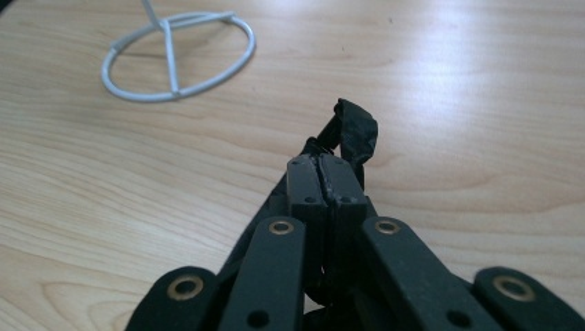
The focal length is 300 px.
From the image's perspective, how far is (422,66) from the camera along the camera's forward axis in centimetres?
22.6

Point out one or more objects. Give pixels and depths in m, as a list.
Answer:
- black looped strap (355, 130): 0.137 m

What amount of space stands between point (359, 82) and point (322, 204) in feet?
0.539

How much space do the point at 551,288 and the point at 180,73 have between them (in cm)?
27.2

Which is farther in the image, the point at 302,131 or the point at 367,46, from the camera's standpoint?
the point at 367,46

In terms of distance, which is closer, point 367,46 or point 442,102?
point 442,102

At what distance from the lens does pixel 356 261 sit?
0.080m

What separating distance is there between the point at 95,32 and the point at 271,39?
196mm

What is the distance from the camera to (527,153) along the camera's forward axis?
169mm

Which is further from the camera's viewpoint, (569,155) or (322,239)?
(569,155)

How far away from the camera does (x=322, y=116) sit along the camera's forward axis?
0.203 meters

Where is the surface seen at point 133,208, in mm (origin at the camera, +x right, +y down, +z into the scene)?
(-91, 25, 171)

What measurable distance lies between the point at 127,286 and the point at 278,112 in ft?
0.444

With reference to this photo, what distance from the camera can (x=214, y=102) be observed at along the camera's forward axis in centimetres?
22.3

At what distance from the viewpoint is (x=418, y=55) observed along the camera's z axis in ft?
0.771

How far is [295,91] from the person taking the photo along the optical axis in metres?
0.221

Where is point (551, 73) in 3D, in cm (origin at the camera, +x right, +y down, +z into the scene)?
(18.1, -6.4, 20.7)

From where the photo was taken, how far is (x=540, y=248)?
13.6cm
